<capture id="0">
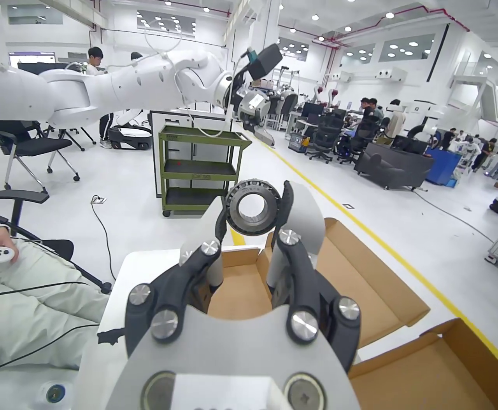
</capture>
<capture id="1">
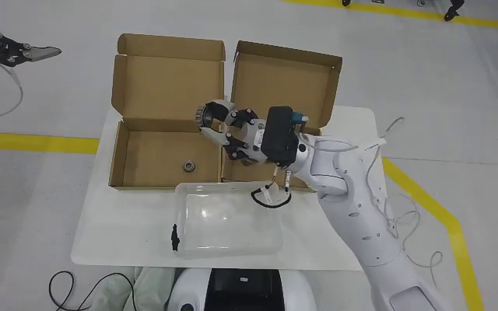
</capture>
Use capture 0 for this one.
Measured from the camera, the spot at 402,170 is 2.6 m away.
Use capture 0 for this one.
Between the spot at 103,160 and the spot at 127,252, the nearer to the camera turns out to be the spot at 127,252.
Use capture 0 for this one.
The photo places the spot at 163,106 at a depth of 0.4 m.
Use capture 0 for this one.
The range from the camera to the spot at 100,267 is 1.1 m.
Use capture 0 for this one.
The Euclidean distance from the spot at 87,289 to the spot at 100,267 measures 0.6 m.
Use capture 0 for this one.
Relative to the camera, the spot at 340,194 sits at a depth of 2.5 m.
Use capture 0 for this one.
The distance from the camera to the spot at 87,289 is 0.6 m.
